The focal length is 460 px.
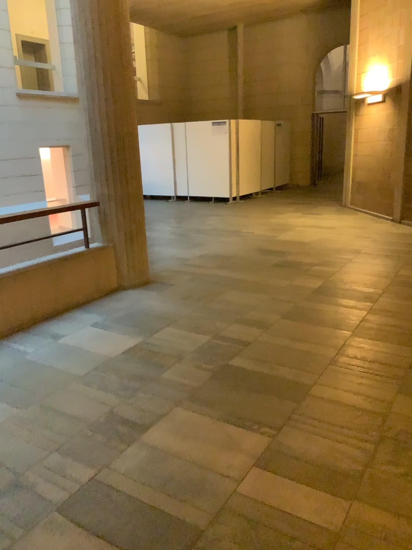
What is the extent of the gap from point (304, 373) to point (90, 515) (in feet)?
5.14

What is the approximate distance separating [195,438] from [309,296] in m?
2.33

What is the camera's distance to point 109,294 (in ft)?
15.1

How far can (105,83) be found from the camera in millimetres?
4262

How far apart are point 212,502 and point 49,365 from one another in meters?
1.70

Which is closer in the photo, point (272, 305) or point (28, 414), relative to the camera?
point (28, 414)

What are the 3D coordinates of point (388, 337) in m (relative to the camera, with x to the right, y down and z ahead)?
(1.37, 0.51, 3.42)

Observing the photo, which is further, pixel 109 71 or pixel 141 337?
pixel 109 71

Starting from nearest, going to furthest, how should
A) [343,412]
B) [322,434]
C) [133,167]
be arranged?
[322,434]
[343,412]
[133,167]

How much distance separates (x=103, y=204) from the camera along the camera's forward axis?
4.57 m

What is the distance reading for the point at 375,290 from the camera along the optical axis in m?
4.45

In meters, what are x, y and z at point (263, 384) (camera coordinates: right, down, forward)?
(0.36, 0.71, 2.82)

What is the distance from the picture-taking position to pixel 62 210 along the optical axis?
4.18 m

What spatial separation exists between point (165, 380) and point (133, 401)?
306mm

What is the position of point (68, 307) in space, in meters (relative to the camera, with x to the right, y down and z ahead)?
(-1.26, 0.35, 4.22)

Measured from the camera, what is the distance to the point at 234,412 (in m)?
2.54

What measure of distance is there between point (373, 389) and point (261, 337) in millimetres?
988

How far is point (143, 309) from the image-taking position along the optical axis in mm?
4172

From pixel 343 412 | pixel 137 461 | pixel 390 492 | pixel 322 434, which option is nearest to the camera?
pixel 390 492

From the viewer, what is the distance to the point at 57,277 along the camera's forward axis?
4133 mm

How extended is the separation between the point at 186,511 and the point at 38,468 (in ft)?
2.49

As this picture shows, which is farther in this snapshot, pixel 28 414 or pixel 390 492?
pixel 28 414

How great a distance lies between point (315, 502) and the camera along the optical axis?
1.88 meters
